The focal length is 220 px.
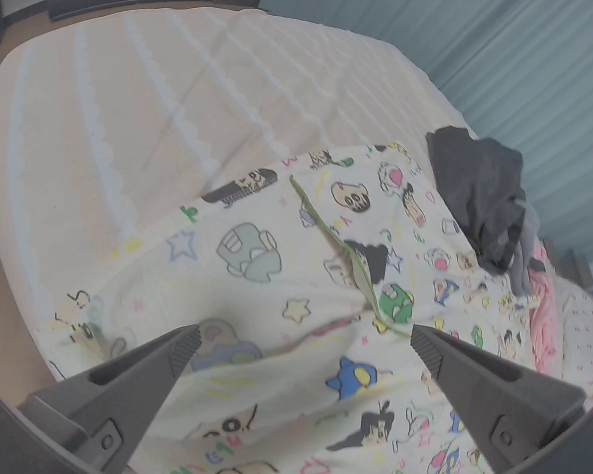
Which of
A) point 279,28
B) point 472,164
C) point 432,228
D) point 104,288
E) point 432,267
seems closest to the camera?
point 104,288

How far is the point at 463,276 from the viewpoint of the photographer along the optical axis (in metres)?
0.28

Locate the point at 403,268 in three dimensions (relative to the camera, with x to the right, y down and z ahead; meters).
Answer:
(0.112, 0.034, 0.219)

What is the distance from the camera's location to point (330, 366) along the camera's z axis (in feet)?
0.48

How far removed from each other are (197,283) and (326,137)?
0.728 ft

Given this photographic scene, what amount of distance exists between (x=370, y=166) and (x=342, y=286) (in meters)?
0.17

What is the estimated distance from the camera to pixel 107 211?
12.5cm

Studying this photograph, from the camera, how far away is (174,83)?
0.19 m

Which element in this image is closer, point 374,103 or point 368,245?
point 368,245

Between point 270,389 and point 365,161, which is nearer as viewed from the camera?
point 270,389

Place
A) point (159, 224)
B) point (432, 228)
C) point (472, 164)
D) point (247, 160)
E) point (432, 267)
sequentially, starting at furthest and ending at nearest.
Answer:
1. point (472, 164)
2. point (432, 228)
3. point (432, 267)
4. point (247, 160)
5. point (159, 224)

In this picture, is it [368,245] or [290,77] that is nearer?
[368,245]

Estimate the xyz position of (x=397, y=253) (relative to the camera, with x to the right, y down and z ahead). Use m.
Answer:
(0.109, 0.019, 0.227)

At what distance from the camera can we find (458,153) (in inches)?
13.48

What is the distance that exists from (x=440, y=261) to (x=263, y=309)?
0.24 meters

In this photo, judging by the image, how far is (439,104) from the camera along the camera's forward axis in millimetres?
669

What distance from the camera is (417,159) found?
35.5cm

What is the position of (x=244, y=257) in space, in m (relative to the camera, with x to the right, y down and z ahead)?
(-0.036, 0.014, 0.153)

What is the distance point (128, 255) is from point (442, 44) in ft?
5.45

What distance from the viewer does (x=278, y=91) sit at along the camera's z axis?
0.26 metres

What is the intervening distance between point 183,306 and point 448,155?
1.534 ft

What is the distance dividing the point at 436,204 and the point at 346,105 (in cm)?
21.0

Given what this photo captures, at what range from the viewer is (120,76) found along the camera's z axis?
16.2cm
